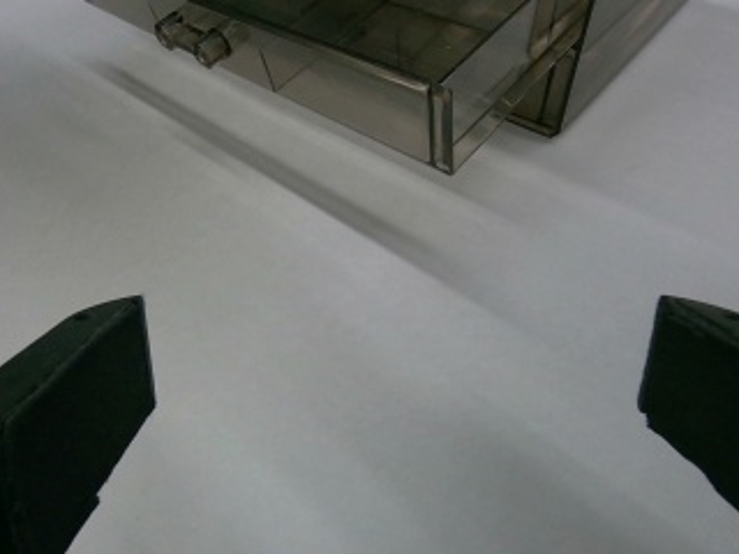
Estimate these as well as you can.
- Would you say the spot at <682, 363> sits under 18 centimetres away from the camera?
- yep
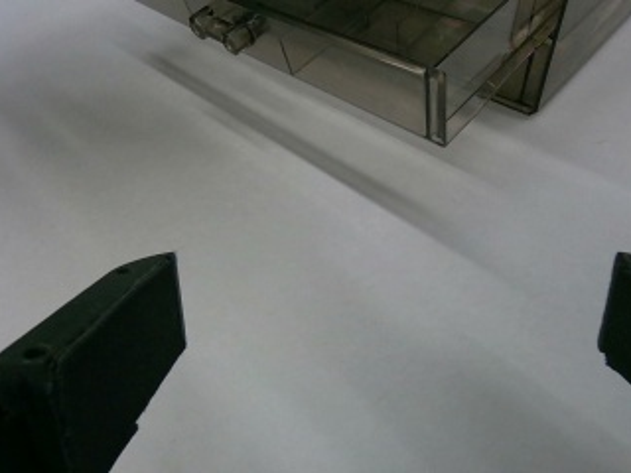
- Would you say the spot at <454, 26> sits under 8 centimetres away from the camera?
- nope
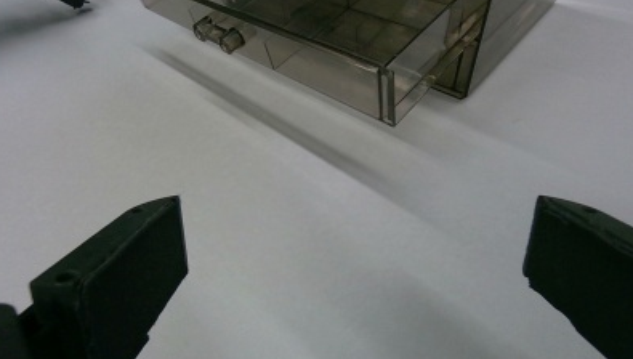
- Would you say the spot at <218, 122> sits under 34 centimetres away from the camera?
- yep
